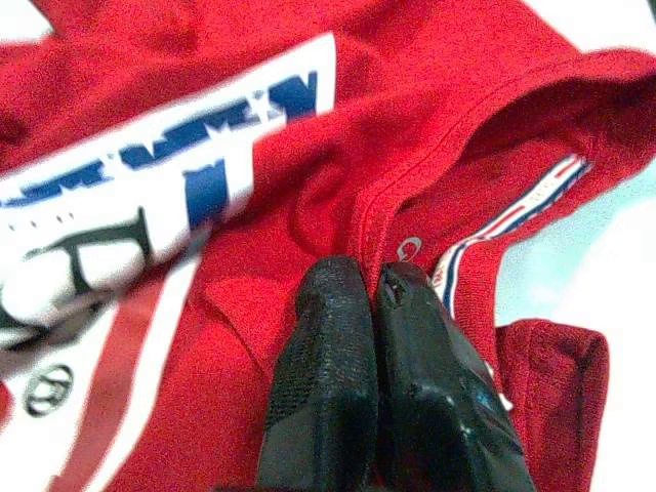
[request] How much distance separates the camera from point (472, 47)? Use centimetres.
[reply] 14.9
[request] I want to know how far point (332, 328) is from point (592, 435). Use centimetres.
[reply] 7.2
[request] What's the z-distance of point (572, 82) from the camera? Use centimetres.
[reply] 12.2
[request] What's the distance to point (332, 328) from the camera position? Use centimetres.
[reply] 6.5
